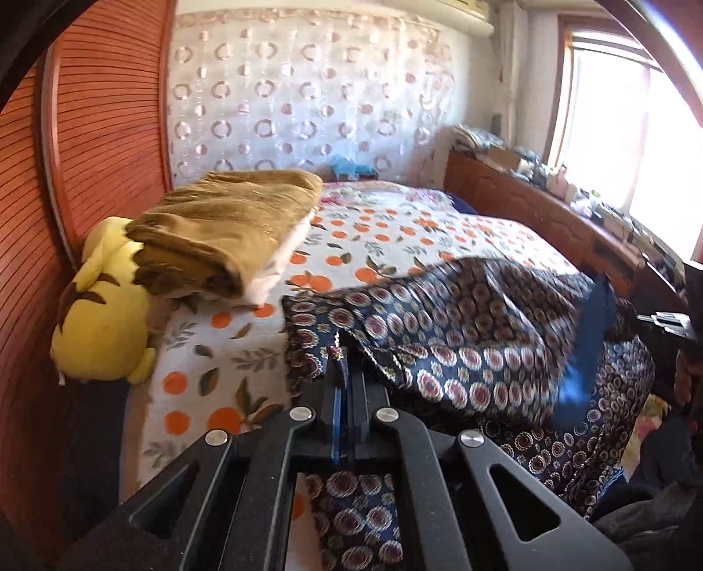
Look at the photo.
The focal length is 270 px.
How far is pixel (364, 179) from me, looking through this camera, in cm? 180.6 centimetres
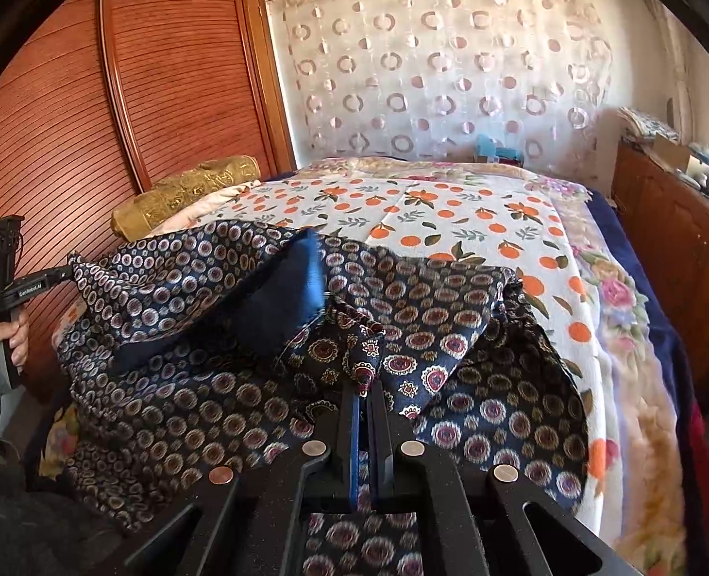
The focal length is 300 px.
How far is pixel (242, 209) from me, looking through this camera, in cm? 47.0 centimetres
